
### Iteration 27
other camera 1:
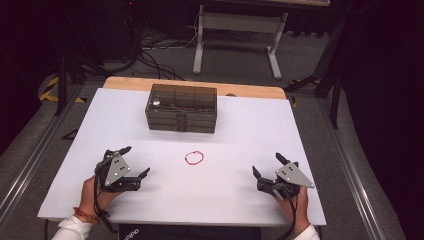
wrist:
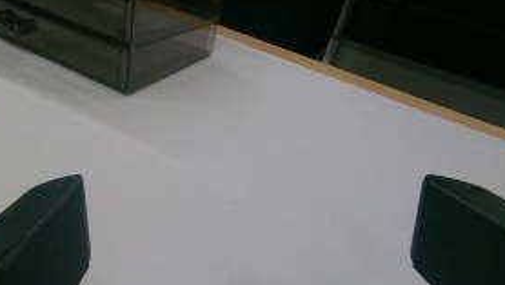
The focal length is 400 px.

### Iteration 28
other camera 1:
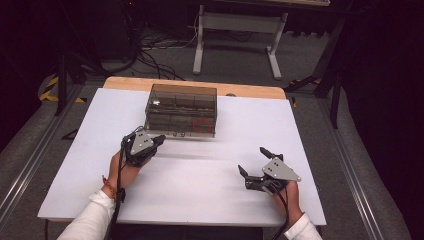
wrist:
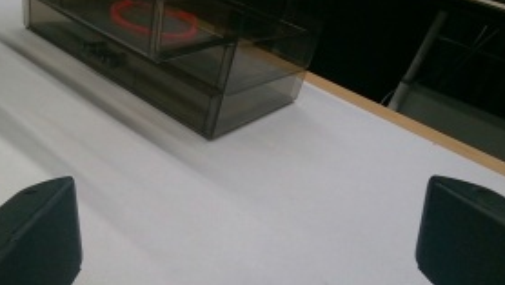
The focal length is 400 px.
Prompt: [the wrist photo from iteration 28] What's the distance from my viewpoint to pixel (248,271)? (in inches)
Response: The depth is 7.3 inches.

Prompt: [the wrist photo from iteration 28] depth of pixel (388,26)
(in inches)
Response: I'd say 68.2 inches.

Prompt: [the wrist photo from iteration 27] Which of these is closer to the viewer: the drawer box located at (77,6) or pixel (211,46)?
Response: The drawer box located at (77,6) is nearer the lens.

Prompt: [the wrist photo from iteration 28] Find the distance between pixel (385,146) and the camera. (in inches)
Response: The depth is 14.2 inches.

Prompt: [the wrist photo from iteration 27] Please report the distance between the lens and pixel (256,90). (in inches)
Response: Close to 14.0 inches.

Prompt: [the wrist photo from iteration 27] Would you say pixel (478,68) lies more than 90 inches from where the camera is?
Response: No

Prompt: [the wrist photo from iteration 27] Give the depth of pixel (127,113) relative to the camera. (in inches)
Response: It's roughly 10.6 inches from the lens.

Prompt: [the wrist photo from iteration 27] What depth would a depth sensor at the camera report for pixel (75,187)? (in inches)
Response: About 3.2 inches from the camera.

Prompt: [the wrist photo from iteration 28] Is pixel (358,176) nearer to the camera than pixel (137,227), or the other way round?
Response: Closer: pixel (137,227)

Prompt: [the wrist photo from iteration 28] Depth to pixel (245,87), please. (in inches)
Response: Estimated at 11.3 inches.

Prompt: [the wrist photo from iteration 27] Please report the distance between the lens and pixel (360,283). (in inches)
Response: Looks like 7.4 inches.

